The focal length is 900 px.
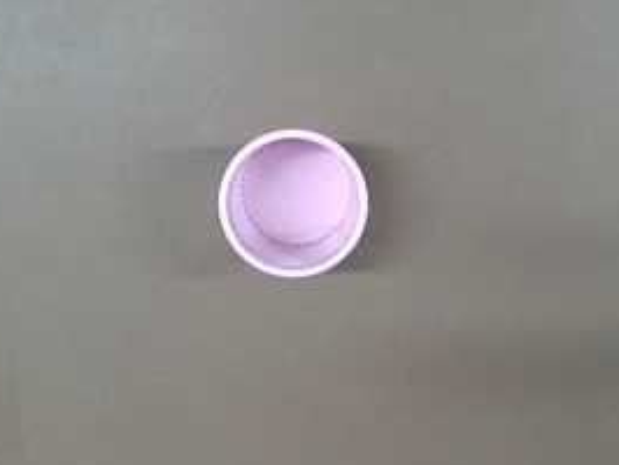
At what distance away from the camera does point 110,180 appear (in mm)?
640

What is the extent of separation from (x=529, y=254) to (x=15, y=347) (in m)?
0.38

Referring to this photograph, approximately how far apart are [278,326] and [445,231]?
0.455 feet

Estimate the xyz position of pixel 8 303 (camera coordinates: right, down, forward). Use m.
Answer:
(-0.214, 0.051, 0.652)

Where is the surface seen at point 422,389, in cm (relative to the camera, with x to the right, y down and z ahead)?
(8.3, 11.5, 65.9)

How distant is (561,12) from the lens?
62.5 cm

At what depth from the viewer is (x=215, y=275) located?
649 millimetres

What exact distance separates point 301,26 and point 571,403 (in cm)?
33.7

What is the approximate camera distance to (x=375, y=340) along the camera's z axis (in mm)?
654

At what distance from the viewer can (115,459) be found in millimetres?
667

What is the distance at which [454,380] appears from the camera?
0.66 metres

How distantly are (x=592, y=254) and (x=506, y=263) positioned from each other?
63mm

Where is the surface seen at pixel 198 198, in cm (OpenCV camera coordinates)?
(-7.7, -2.4, 64.2)

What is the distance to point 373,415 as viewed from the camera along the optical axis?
26.04 inches

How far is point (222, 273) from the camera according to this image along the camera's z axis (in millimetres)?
649

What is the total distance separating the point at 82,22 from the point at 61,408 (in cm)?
27.6

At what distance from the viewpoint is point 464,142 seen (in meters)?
0.64

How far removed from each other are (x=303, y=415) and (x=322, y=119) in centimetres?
21.5
